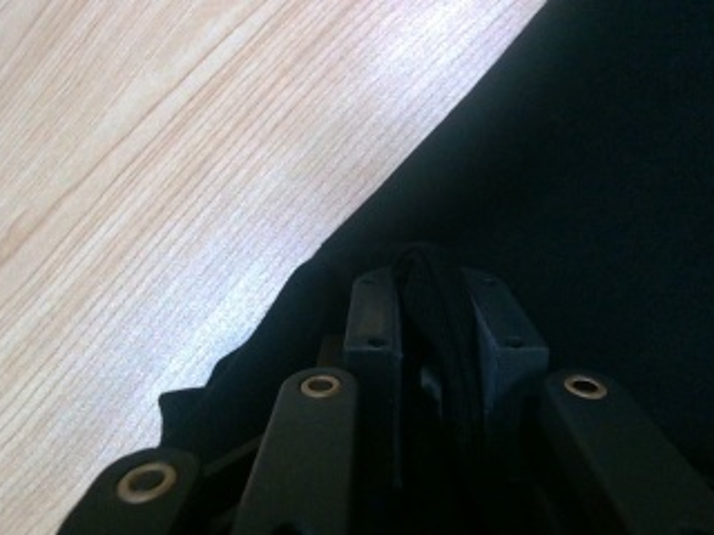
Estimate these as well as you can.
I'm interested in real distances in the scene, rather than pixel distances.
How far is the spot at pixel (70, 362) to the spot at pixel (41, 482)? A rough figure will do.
About 32 mm, straight-line.
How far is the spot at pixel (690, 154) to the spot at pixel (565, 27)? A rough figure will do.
About 38 mm, straight-line.
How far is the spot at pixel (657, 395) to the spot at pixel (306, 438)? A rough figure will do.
About 70 mm, straight-line.
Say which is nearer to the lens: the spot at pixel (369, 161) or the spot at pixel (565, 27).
That's the spot at pixel (565, 27).
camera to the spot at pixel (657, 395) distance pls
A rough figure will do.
The depth is 89 mm.
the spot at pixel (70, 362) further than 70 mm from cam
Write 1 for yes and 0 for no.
1
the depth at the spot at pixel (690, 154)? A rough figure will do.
That's 93 mm.
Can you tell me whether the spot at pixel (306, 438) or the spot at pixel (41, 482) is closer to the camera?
The spot at pixel (306, 438) is closer.
